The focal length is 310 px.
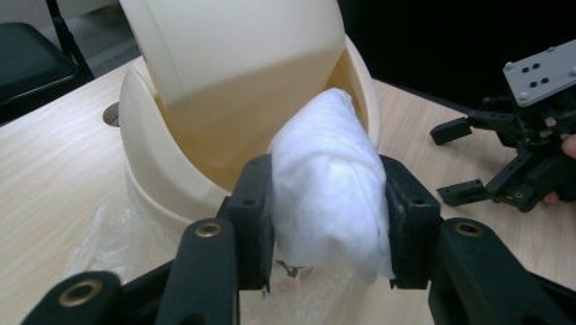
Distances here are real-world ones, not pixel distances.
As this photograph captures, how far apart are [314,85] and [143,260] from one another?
175 millimetres

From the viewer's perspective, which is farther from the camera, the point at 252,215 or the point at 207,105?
the point at 207,105

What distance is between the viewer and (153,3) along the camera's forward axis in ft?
0.350

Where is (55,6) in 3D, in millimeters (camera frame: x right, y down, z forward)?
(-564, -380, 745)

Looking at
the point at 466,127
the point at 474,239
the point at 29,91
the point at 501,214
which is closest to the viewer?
the point at 474,239

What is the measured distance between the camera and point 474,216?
0.299 meters

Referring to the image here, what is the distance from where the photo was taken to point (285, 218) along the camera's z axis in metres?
0.091

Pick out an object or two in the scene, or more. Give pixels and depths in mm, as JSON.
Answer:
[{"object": "bin", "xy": [162, 181], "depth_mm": 121}, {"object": "white tissue wad", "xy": [330, 195], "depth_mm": 83}]

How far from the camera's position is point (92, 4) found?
155.1cm

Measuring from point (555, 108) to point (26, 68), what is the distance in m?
1.024

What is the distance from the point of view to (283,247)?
9.2cm

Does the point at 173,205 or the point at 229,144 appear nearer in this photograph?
the point at 173,205

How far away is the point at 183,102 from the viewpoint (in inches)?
4.62

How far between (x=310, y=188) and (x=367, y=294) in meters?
0.197

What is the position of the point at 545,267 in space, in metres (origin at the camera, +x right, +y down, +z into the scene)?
(0.229, 0.094, 0.269)

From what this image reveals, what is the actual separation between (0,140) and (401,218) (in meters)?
0.416

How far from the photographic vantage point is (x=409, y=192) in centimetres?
7.8

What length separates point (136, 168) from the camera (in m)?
0.133
